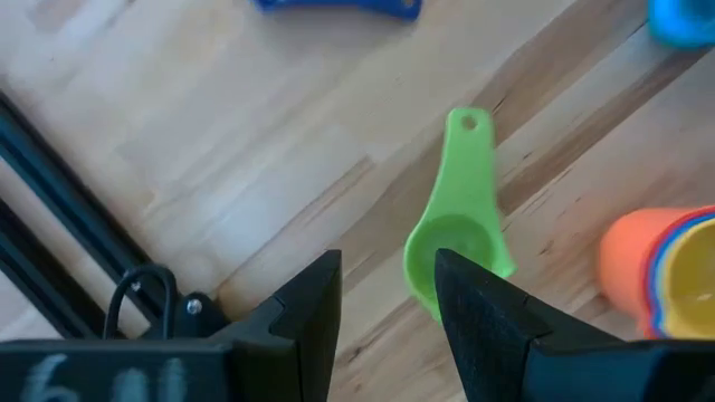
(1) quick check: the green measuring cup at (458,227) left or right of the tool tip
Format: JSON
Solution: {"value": "right"}
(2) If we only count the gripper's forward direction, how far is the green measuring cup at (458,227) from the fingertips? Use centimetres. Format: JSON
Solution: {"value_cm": 12.3}
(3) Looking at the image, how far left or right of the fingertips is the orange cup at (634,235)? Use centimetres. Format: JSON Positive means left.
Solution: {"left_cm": -16.6}
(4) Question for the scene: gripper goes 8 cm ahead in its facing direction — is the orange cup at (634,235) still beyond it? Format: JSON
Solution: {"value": true}
